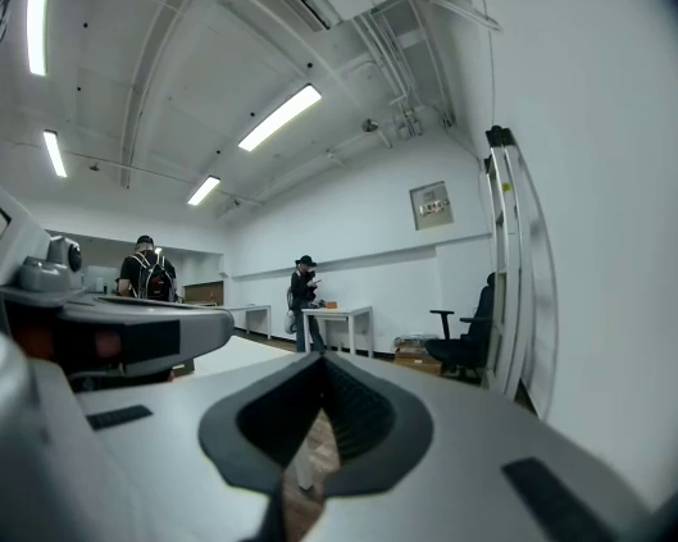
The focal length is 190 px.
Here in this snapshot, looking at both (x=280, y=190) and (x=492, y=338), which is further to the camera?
(x=280, y=190)

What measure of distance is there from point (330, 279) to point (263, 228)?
202.8 centimetres

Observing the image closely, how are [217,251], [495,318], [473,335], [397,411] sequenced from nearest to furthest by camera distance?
[397,411] → [495,318] → [473,335] → [217,251]

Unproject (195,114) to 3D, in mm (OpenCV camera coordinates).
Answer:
(-1932, -2114, 1749)

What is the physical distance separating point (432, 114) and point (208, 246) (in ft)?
17.455

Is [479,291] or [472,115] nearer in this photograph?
[472,115]

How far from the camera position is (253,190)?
3664 mm

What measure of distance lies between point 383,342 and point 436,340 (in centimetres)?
97.8

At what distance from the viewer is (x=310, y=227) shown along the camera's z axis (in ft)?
10.655

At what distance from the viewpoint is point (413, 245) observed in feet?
7.694

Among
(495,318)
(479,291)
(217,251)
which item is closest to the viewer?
(495,318)

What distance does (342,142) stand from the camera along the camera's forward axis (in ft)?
8.000

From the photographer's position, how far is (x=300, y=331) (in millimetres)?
2745

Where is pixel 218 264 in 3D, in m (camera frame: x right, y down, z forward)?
(-3.446, -0.146, 4.964)

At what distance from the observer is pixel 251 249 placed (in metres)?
4.192

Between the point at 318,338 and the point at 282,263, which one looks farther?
the point at 282,263

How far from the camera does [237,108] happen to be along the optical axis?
184.6cm

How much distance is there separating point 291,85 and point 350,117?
88.9 cm

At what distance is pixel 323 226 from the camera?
309.8 centimetres

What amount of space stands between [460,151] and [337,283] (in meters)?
2.516

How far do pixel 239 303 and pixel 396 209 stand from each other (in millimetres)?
4308

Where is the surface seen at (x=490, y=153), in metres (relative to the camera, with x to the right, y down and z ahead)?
(1.400, -1.039, 1.347)

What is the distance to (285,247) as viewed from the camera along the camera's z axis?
358.2 cm
